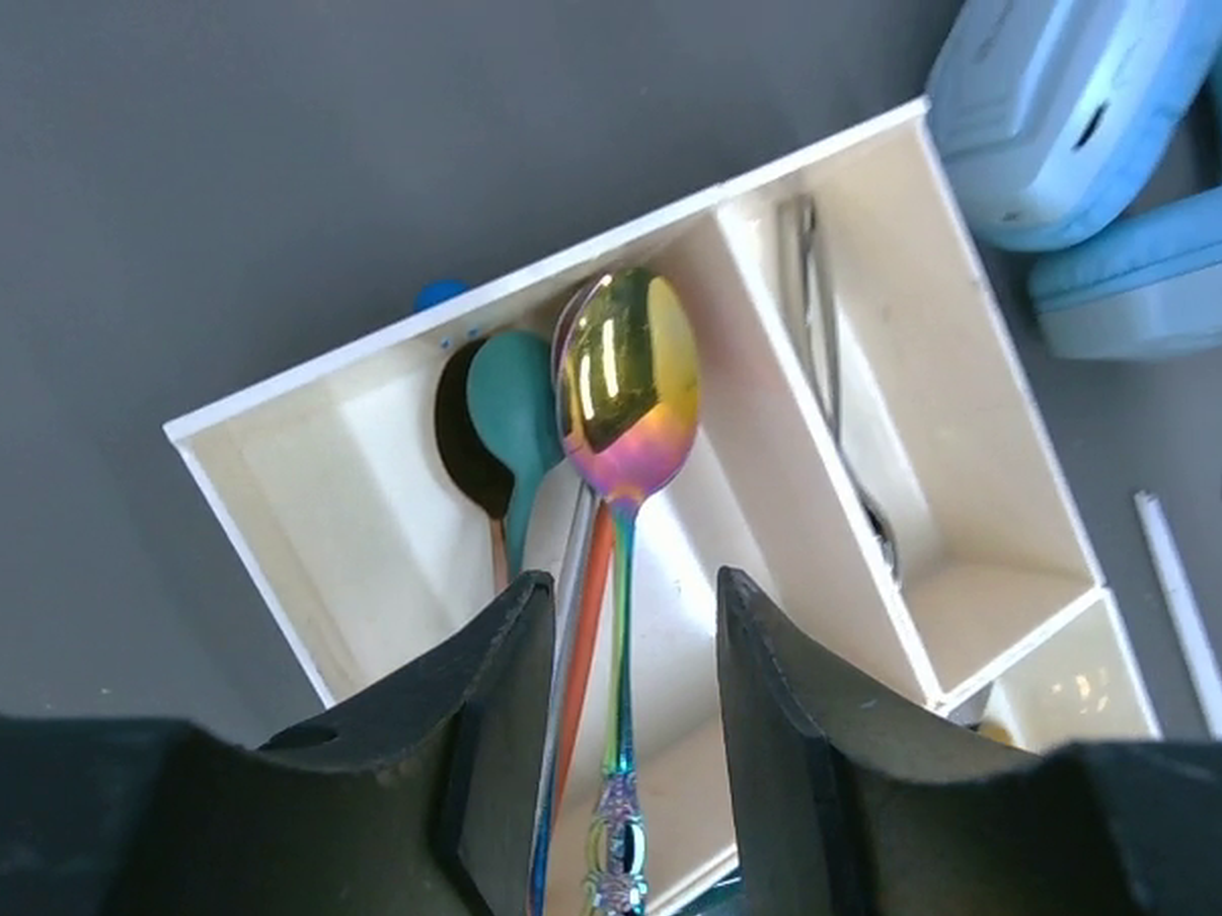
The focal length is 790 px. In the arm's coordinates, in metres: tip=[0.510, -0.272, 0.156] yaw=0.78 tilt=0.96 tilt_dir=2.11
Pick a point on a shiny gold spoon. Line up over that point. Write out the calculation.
Shiny gold spoon: at (627, 379)
Where the gripper would land: (516, 563)
Gap right in the picture ≈ 0.021 m
Gap up in the picture ≈ 0.054 m
Picture right, in the arm's axes = (cos(yaw), sin(yaw)) = (cos(0.78), sin(0.78)) = (0.711, 0.703)
Picture up, in the arm's axes = (-sin(yaw), cos(yaw)) = (-0.703, 0.711)
Move = gap right * picture right + gap up * picture up = 0.021 * (0.711, 0.703) + 0.054 * (-0.703, 0.711) = (-0.023, 0.053) m
Target = tip + move = (0.510, -0.272) + (-0.023, 0.053) = (0.487, -0.219) m
Length of the move = sqrt((-0.023)^2 + 0.053^2) = 0.058 m
Lined up before the move (within 0.02 m)? 0.058 >= 0.02, so no
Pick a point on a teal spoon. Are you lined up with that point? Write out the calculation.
Teal spoon: at (509, 379)
Where the gripper would land: (516, 563)
Gap right in the picture ≈ -0.007 m
Gap up in the picture ≈ 0.057 m
Picture right, in the arm's axes = (cos(yaw), sin(yaw)) = (cos(0.78), sin(0.78)) = (0.711, 0.703)
Picture up, in the arm's axes = (-sin(yaw), cos(yaw)) = (-0.703, 0.711)
Move = gap right * picture right + gap up * picture up = -0.007 * (0.711, 0.703) + 0.057 * (-0.703, 0.711) = (-0.045, 0.036) m
Target = tip + move = (0.510, -0.272) + (-0.045, 0.036) = (0.465, -0.236) m
Length of the move = sqrt((-0.045)^2 + 0.036^2) = 0.058 m
Lined up (within 0.02 m)? 0.058 >= 0.02, so no
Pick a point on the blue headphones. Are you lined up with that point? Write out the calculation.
Blue headphones: at (1058, 100)
Where the gripper would land: (516, 563)
Gap right in the picture ≈ 0.160 m
Gap up in the picture ≈ 0.147 m
Picture right, in the arm's axes = (cos(yaw), sin(yaw)) = (cos(0.78), sin(0.78)) = (0.711, 0.703)
Picture up, in the arm's axes = (-sin(yaw), cos(yaw)) = (-0.703, 0.711)
Move = gap right * picture right + gap up * picture up = 0.160 * (0.711, 0.703) + 0.147 * (-0.703, 0.711) = (0.010, 0.217) m
Target = tip + move = (0.510, -0.272) + (0.010, 0.217) = (0.520, -0.055) m
Length of the move = sqrt(0.010^2 + 0.217^2) = 0.217 m
Lined up (within 0.02 m)? 0.217 >= 0.02, so no
